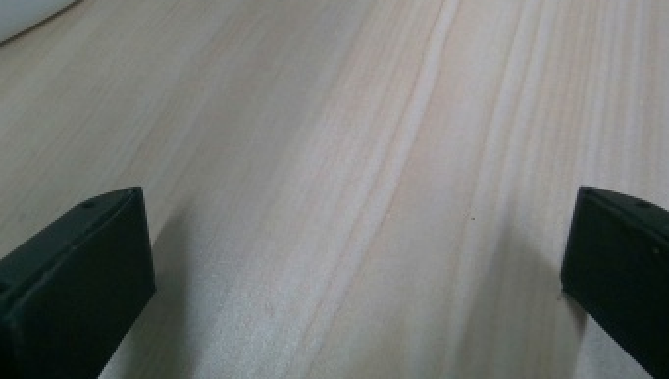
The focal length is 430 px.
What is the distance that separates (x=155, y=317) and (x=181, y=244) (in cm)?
1.7

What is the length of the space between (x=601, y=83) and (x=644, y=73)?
0.015 meters

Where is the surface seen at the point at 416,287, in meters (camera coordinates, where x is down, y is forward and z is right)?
(0.022, 0.100, 0.019)

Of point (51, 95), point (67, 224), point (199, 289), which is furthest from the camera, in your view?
point (51, 95)

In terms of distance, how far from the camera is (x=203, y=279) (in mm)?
97

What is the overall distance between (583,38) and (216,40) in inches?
4.55

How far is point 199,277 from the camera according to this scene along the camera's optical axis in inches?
3.84

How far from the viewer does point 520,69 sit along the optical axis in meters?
0.129

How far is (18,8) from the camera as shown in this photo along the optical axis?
11.8 centimetres

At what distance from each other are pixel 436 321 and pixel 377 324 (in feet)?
0.043

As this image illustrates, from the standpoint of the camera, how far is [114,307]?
0.072 meters

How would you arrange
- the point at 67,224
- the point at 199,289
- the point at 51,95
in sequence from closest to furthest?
the point at 67,224 < the point at 199,289 < the point at 51,95

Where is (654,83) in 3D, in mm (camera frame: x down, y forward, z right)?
(-32, 130, 95)

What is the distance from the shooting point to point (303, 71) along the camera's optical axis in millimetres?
125

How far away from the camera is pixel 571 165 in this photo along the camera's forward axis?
116mm

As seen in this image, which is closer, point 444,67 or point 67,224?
point 67,224

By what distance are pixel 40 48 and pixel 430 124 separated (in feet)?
0.391

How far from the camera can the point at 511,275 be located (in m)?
0.102

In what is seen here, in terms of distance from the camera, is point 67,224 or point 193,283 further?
point 193,283

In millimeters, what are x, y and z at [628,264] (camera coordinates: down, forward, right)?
(11, 66, 44)

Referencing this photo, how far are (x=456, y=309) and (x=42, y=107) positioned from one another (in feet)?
0.399

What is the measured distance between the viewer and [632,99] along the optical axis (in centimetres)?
12.7
